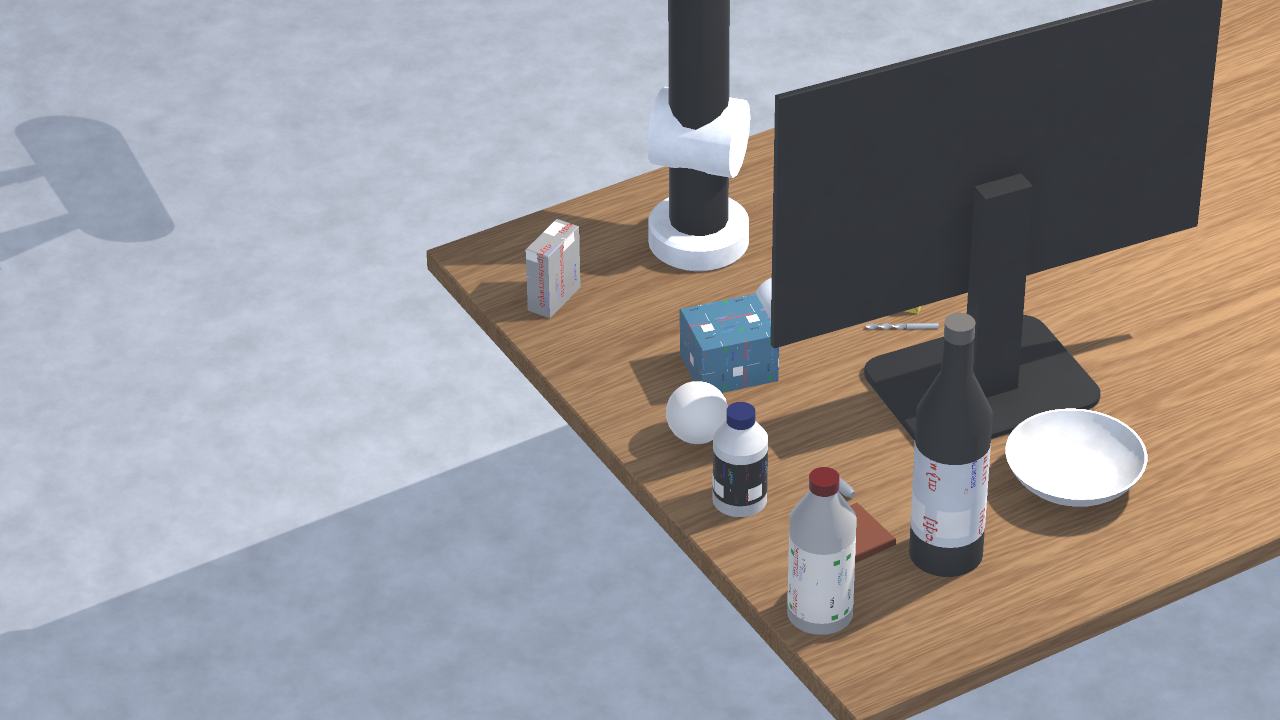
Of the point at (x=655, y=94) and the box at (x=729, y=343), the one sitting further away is the point at (x=655, y=94).
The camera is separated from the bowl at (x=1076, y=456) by 380 cm.
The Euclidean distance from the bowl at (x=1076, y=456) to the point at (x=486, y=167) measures 181 cm.
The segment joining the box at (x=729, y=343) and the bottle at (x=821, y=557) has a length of 40 cm.
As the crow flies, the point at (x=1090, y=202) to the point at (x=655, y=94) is 184 cm.
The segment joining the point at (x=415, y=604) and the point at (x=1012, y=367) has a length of 111 cm.
